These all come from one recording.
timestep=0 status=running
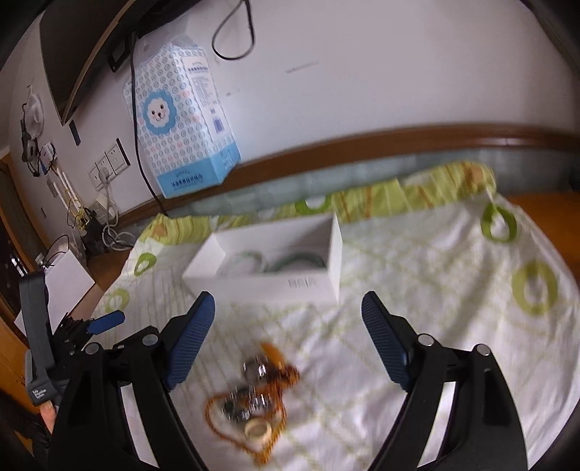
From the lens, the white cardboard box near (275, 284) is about 213 mm away.
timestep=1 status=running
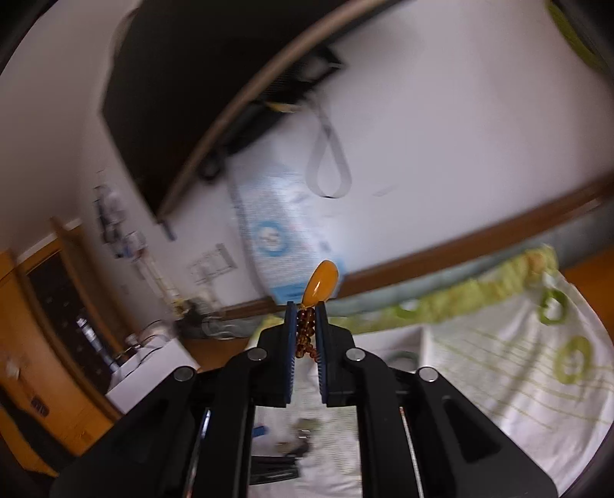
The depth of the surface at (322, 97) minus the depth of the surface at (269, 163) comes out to -72 mm.
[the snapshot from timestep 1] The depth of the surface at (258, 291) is 675 mm.
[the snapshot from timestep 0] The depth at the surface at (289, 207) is 382 mm.
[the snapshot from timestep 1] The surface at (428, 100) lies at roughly 290 mm from the camera.
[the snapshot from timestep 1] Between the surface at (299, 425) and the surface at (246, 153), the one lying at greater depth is the surface at (246, 153).
